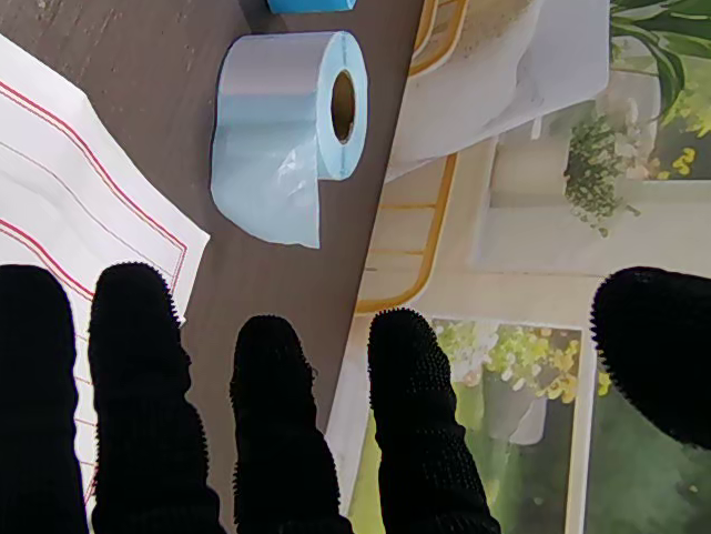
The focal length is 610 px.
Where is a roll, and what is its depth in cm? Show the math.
Location: (291, 126)
Opposite edges: (278, 242), (300, 33)
Size in pixels = √((300 − 278)² + (242 − 33)²) = 210 px
Physical size ≈ 12.0 cm
Distance from the camera = focal length × physical size / size in pixels = 610 × 12.0 / 210 = 34.9 cm
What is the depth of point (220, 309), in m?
0.38
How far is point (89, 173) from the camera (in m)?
0.26
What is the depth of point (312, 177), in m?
0.35
